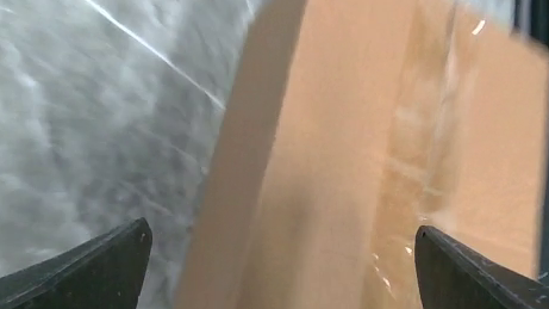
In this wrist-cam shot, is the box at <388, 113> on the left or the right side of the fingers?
Going by the photo, right.
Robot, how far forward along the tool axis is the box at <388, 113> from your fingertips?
8.2 centimetres ahead.
